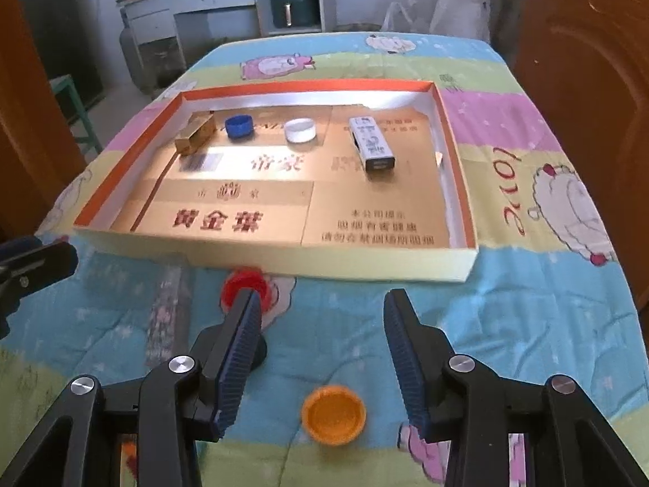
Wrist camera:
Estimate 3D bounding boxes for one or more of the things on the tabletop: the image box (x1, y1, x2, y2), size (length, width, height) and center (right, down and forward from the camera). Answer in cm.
1. shallow cardboard box: [75, 79, 478, 282]; [31.8, 23.7, 3.1]; [-4.2, -7.8, 29.0] cm

